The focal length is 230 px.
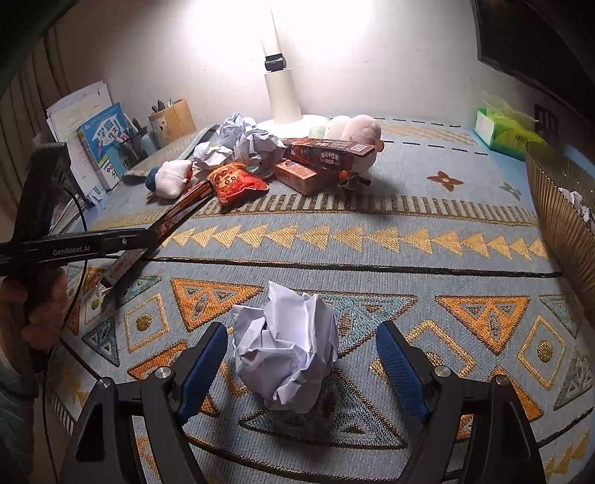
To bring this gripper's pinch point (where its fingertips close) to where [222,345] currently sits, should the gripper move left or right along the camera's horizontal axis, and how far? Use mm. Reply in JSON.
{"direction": "left", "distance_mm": 40}

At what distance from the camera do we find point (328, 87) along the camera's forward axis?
0.34m

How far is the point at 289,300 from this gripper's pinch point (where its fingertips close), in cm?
4.6

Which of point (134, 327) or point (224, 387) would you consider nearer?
point (224, 387)

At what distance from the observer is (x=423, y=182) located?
8.05 inches

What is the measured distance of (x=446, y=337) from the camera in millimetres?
109

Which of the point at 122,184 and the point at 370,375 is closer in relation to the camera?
the point at 370,375

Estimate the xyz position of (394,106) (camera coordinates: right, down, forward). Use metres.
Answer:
(0.181, -0.302, 0.338)

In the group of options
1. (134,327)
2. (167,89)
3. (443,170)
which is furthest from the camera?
(167,89)

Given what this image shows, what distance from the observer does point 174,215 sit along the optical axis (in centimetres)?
21.9

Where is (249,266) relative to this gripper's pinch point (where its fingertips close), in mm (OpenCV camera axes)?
(-39, -34, 40)

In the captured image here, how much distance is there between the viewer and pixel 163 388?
6.0cm

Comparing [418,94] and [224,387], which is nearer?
[224,387]

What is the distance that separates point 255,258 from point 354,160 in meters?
0.11

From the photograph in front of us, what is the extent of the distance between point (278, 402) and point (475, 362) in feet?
0.36

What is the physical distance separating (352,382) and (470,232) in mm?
153

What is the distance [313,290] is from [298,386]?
0.260 feet

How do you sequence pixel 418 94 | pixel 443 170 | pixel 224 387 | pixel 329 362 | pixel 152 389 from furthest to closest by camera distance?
1. pixel 418 94
2. pixel 443 170
3. pixel 224 387
4. pixel 329 362
5. pixel 152 389

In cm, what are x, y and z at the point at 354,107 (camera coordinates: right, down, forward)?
(10.6, -30.2, 36.2)

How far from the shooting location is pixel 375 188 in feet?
0.68

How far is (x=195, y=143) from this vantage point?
0.38 metres

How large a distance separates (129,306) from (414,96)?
1.750 ft

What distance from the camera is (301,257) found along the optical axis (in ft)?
0.55

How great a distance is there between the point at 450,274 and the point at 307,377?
0.401ft

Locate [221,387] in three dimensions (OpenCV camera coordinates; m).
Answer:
(-0.045, 0.072, 0.113)

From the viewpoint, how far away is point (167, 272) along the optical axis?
7.13 inches

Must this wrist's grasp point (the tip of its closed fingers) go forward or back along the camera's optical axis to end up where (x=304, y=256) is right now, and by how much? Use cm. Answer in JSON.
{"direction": "forward", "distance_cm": 3.7}
